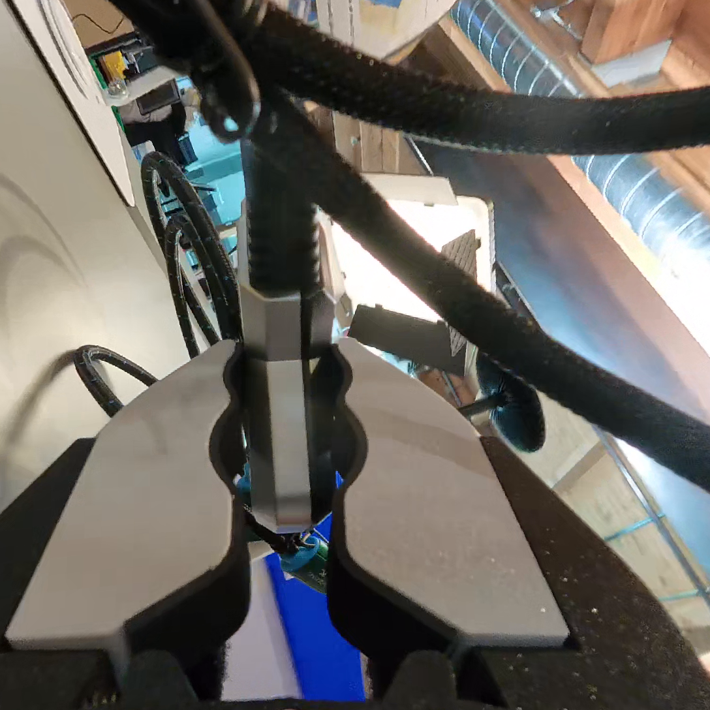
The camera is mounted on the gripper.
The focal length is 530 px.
The spot at pixel (186, 474) and the flat grey hub @ (278, 425) are 1.3 inches apart.
The picture puts the spot at pixel (300, 247) at a depth of 3.9 inches.
The distance from the camera to the flat grey hub @ (278, 425) is 4.5 inches.
Measured in 3D, the distance from the spot at pixel (300, 247) to the spot at pixel (232, 11) is 1.6 inches.
